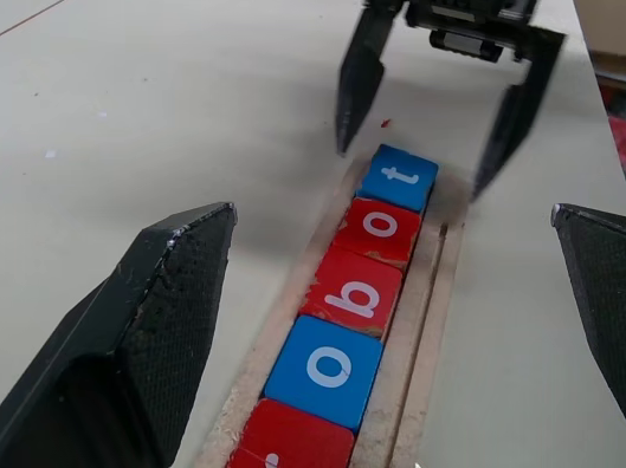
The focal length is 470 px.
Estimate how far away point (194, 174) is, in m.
0.205
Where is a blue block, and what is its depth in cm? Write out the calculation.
Position in the image: (322, 376)
Opposite edges: (281, 352), (370, 387)
Apparent size = sqrt((370 - 281)^2 + (387 - 352)^2) = 96 px
Real size ≈ 2.8 cm
Depth = focal length * real size / apparent size = 470 * 2.8 / 96 = 13.7 cm
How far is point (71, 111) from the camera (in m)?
0.226
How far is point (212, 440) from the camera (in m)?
0.129
